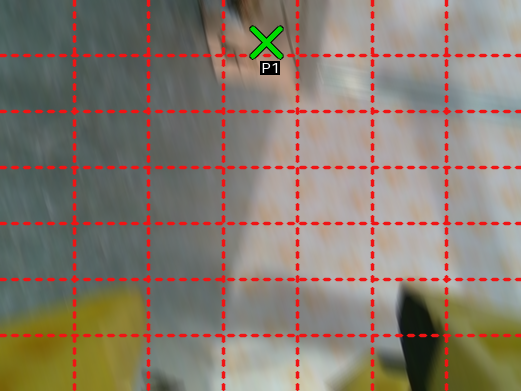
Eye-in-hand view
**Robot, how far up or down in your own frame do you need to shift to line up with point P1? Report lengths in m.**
up 0.04

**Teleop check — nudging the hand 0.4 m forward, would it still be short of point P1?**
no

